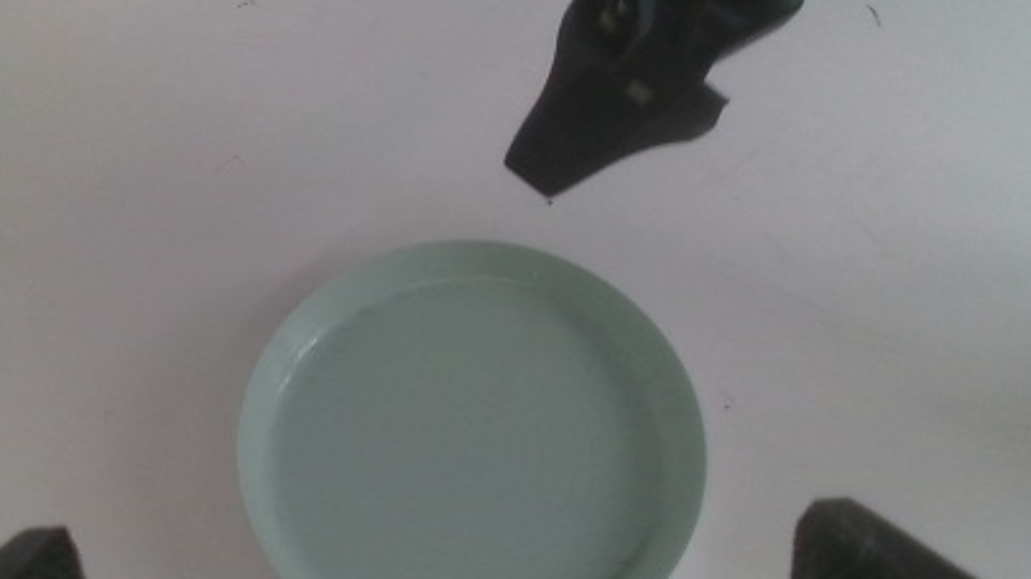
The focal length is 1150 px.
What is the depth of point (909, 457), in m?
0.492
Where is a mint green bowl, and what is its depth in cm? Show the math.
Position in the image: (475, 439)
Endpoints: (241, 459), (703, 459)
Size in the image = 703 − 241 = 462 px
Actual size ≈ 18.6 cm
Depth = focal length × actual size ÷ size in the image = 1150 × 18.6 ÷ 462 = 46.3 cm
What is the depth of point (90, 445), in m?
0.497
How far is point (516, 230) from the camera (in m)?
0.575
